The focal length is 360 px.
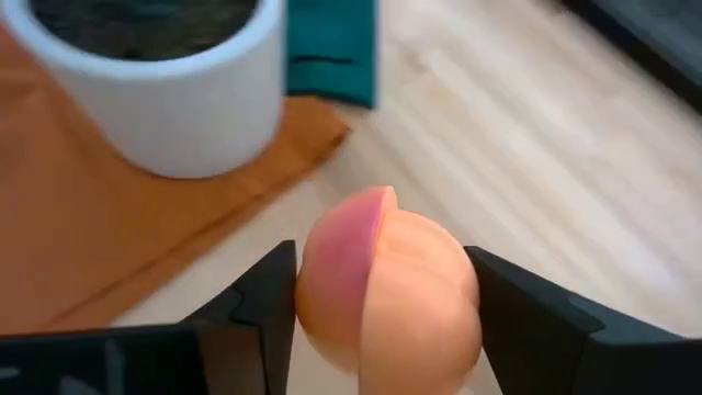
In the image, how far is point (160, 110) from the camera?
0.128 m

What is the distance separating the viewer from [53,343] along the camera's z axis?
3.4 centimetres

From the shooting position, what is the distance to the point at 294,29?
0.223 meters

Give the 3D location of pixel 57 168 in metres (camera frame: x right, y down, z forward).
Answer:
(-0.136, -0.015, 0.165)

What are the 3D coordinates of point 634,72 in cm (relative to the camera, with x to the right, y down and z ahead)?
(22.6, -10.0, 27.6)

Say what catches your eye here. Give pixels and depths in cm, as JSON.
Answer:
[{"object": "peach-coloured toy fruit", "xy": [386, 288], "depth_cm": 8.0}]

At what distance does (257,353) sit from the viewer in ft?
0.222

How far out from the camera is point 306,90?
20.7 centimetres

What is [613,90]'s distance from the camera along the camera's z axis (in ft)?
0.865

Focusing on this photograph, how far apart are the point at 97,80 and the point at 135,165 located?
66 mm

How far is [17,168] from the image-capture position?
16.1 centimetres

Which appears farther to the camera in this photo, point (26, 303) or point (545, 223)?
point (545, 223)

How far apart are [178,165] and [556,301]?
0.517 ft

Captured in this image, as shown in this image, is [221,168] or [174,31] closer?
[174,31]

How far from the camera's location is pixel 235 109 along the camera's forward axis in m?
0.145

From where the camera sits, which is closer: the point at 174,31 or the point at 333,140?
the point at 174,31

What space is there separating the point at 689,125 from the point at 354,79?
0.253 m

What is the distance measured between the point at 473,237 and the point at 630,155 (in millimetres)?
142
